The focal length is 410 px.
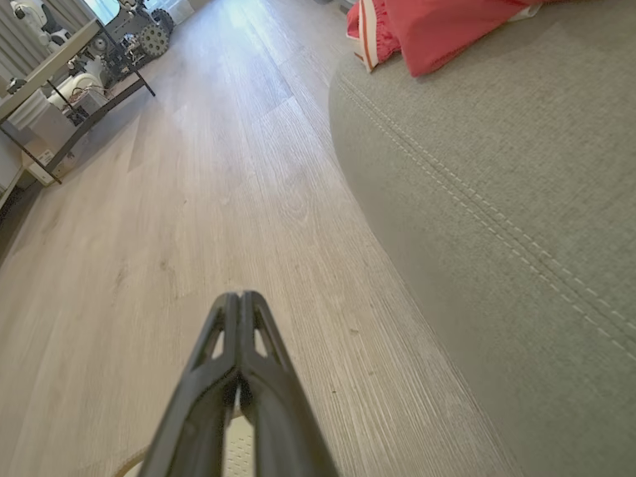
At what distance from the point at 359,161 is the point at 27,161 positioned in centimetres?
236.0

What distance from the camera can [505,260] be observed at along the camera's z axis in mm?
222

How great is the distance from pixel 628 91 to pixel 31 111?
8.182ft

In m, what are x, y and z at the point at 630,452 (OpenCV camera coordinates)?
(0.117, 0.081, 0.179)

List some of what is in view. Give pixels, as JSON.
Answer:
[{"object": "low table", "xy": [74, 47]}]

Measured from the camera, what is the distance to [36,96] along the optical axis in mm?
2004

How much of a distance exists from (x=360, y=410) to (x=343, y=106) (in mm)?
388

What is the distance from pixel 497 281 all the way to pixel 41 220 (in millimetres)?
2142

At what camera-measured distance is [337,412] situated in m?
0.57

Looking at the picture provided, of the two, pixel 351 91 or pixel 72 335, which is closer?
pixel 351 91

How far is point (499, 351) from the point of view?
23.1 centimetres

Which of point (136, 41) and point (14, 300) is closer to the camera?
point (14, 300)

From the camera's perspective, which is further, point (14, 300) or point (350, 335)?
point (14, 300)

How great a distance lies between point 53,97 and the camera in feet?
7.26

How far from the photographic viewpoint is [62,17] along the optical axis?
115.31 inches

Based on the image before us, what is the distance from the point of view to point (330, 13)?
1.58 meters

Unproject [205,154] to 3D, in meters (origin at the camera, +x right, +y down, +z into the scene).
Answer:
(-0.372, -0.279, 1.336)

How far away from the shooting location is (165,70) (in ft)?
8.07
